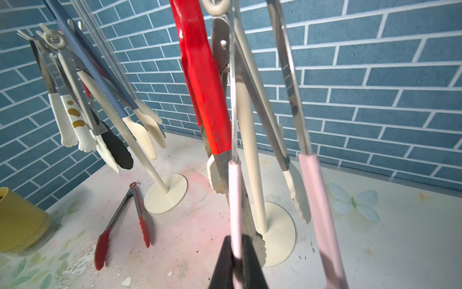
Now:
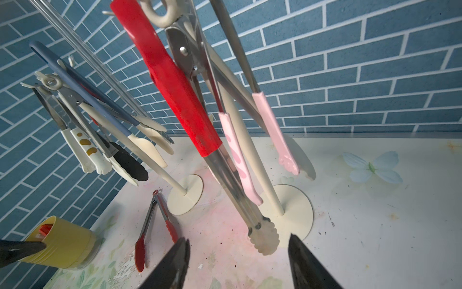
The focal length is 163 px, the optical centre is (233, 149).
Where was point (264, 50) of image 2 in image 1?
[276, 71]
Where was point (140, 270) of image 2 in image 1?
[98, 268]
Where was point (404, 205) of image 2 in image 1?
[379, 242]
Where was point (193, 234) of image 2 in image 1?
[167, 237]
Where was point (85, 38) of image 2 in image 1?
[94, 9]
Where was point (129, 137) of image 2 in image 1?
[124, 119]
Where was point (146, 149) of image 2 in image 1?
[139, 136]
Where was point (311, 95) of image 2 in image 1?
[309, 122]
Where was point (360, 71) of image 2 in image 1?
[357, 112]
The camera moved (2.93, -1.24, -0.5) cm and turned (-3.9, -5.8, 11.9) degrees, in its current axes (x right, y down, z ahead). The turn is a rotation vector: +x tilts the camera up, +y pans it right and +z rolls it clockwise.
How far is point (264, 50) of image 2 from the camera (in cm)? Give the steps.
Match in image 1: (276, 71)
Lens distortion: small, but non-square pixels can throw off triangulation
Estimated depth ≈ 40.8 cm
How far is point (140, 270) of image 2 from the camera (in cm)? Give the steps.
Match in image 1: (98, 268)
Lens distortion: small, but non-square pixels can throw off triangulation
Estimated depth ≈ 42.8 cm
